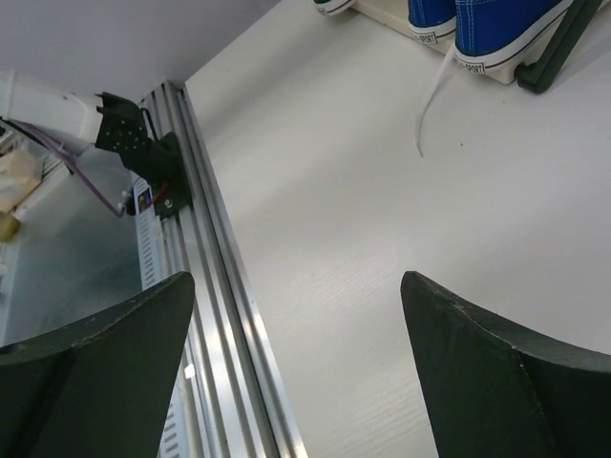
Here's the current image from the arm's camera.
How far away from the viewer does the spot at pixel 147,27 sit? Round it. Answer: 75 centimeters
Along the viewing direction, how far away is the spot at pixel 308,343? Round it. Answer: 39 centimeters
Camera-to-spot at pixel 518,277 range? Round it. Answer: 32 centimeters
